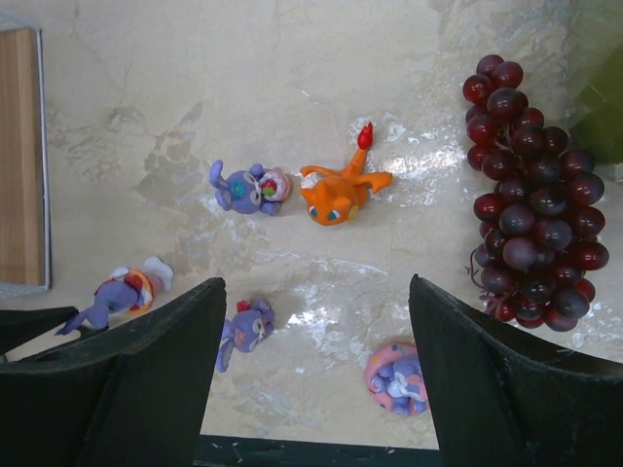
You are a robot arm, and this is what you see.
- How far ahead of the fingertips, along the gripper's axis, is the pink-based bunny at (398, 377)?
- Roughly 0.024 m ahead of the tips.
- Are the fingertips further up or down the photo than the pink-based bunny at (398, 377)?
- In the photo, the fingertips appear further up.
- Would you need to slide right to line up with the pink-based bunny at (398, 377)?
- Yes
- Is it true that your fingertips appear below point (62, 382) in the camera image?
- No.
